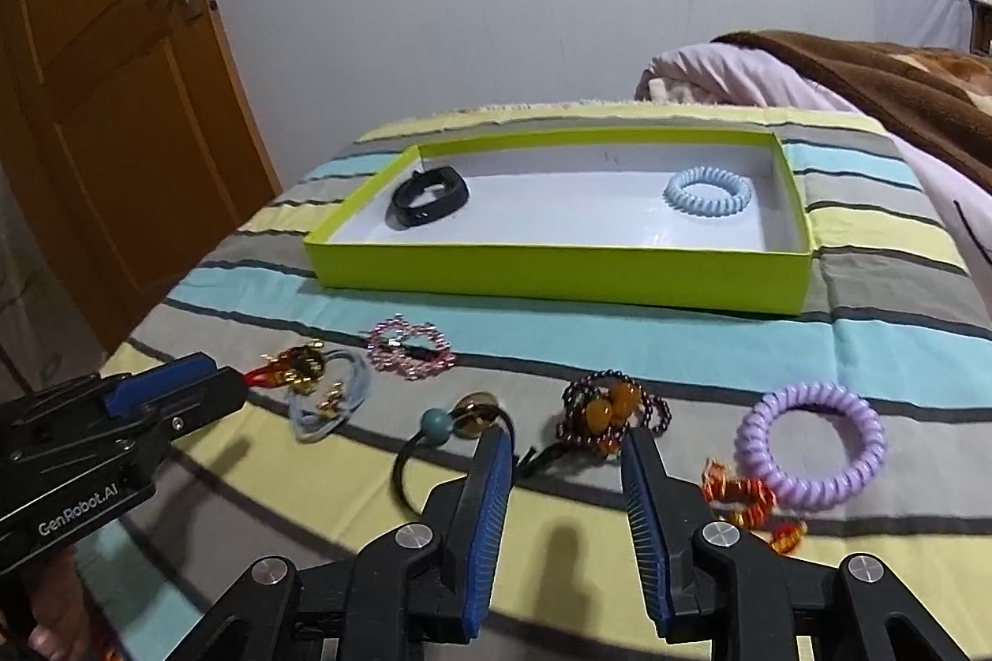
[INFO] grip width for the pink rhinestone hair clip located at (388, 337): 2.5 centimeters.
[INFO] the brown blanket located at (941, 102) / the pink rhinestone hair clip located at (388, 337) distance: 67.4 centimeters.
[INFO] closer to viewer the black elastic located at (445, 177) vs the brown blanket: The black elastic.
